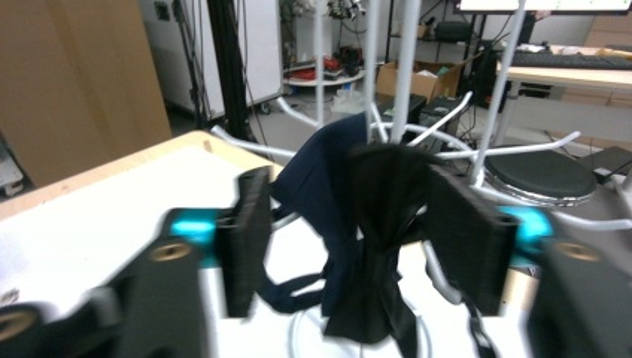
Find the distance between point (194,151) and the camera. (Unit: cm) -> 64.3
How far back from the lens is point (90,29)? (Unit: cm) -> 155.8
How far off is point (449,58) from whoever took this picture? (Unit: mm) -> 2721
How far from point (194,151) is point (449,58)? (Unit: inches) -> 104.9
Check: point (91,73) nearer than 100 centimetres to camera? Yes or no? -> no
